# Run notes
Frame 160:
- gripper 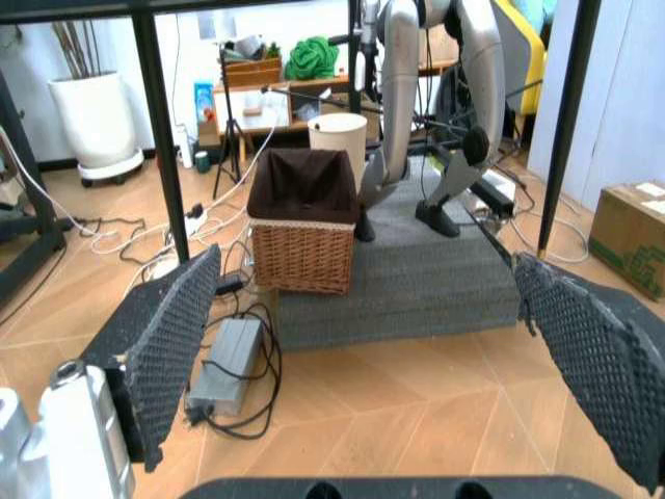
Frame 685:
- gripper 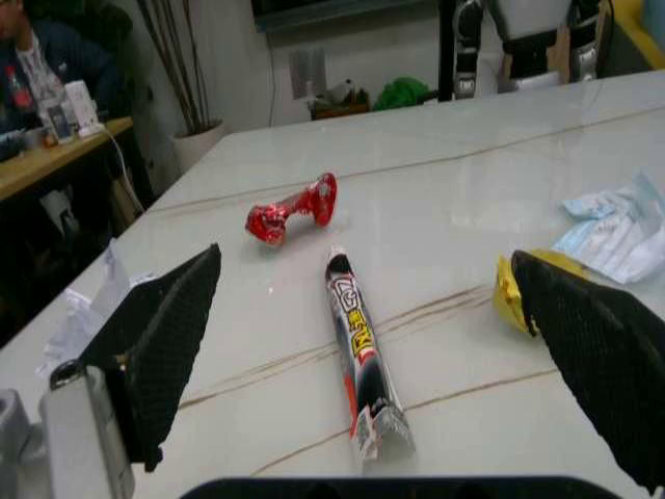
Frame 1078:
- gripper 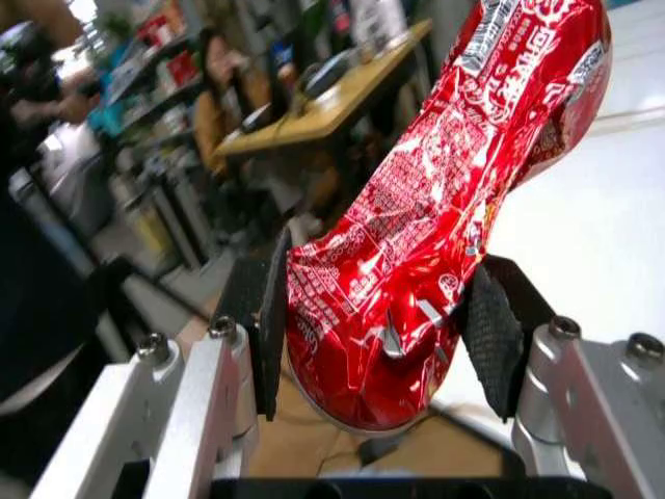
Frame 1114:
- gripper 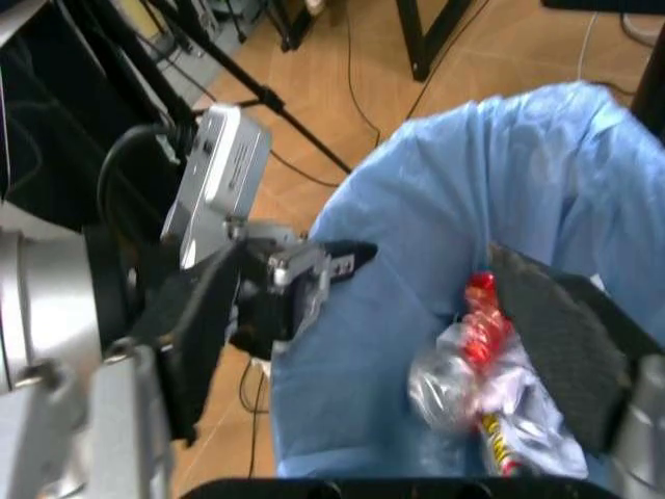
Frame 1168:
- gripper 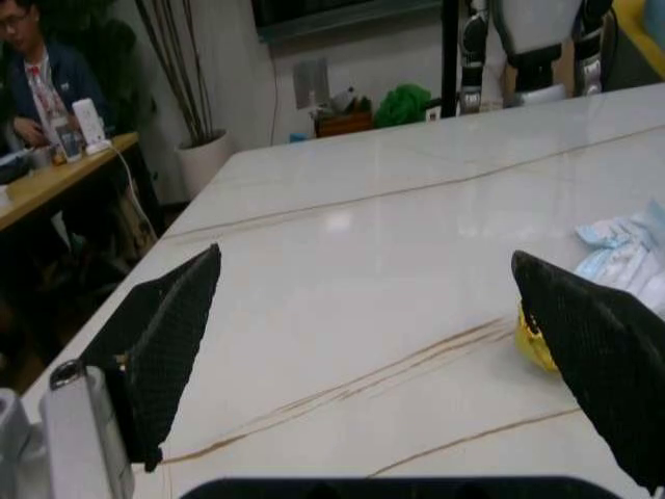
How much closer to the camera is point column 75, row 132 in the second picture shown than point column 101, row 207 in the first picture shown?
0.54m

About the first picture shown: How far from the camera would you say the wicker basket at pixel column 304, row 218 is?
0.94m

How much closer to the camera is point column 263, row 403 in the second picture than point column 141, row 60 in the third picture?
2.26m

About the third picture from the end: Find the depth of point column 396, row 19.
1.46m

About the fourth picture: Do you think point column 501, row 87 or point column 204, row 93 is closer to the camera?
point column 501, row 87

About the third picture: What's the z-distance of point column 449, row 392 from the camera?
0.33m

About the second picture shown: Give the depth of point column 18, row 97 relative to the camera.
1.54m

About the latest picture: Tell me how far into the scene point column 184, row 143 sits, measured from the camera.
2.47m

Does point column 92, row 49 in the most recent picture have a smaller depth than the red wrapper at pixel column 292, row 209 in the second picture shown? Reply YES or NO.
NO

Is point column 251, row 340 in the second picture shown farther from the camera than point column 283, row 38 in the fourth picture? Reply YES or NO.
NO

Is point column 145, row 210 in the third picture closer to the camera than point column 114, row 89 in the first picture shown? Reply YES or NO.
NO

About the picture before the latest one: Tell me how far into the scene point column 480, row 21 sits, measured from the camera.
1.34m

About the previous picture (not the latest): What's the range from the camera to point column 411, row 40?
1.24m

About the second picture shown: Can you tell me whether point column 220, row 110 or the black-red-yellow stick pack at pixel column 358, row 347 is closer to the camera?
the black-red-yellow stick pack at pixel column 358, row 347

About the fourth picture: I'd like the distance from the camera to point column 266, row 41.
2.14m

